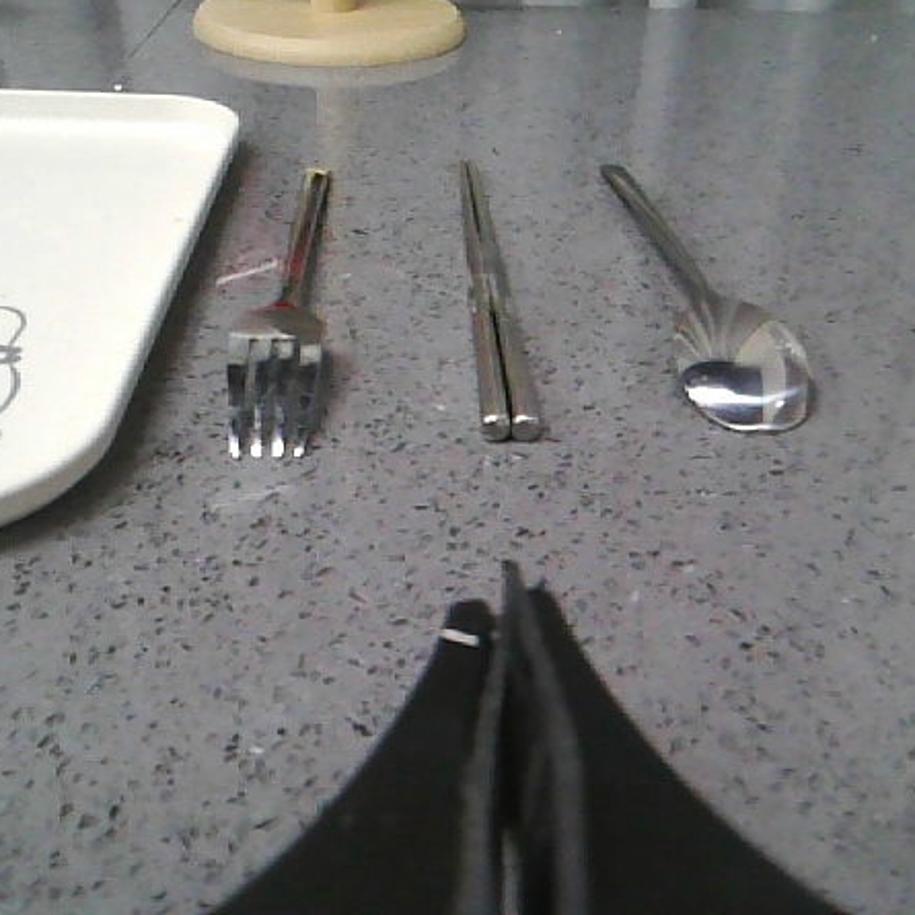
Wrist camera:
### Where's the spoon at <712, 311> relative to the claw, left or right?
right

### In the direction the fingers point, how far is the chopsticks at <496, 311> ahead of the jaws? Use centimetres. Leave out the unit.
18.8

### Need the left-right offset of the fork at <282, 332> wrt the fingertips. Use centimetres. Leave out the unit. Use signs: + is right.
-5.7

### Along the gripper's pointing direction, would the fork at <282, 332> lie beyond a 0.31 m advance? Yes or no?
No.

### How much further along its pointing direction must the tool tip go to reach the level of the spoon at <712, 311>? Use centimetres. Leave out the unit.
18.4

